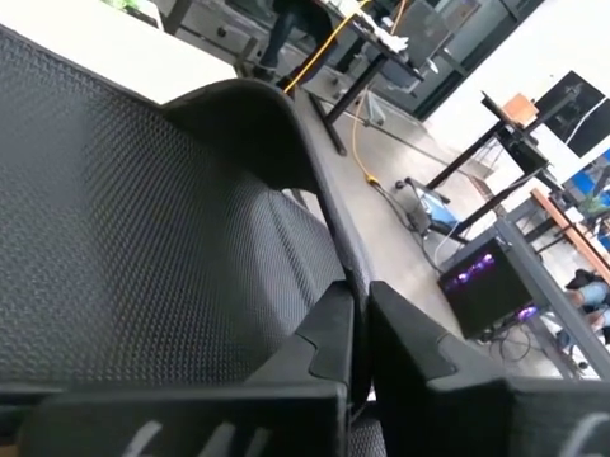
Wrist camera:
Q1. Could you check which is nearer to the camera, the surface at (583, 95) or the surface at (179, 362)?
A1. surface at (179, 362)

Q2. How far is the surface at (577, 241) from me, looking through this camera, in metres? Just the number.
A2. 2.59

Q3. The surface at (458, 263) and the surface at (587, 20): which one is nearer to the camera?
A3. surface at (458, 263)

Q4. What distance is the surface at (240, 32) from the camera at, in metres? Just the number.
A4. 3.15

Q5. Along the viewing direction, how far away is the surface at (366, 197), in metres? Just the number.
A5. 2.75

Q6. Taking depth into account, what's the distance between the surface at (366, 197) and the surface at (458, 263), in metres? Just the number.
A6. 0.77

